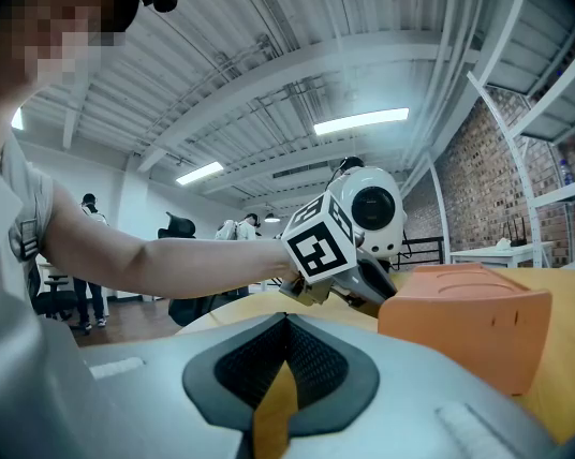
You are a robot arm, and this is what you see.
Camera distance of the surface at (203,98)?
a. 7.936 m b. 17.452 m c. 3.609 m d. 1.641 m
d
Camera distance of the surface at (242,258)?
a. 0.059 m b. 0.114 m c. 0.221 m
c
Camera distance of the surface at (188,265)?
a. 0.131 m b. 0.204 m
b
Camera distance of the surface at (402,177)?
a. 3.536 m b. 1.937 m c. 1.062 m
a
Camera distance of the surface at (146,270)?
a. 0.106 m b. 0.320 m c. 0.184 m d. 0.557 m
c
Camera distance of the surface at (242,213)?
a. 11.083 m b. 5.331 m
b
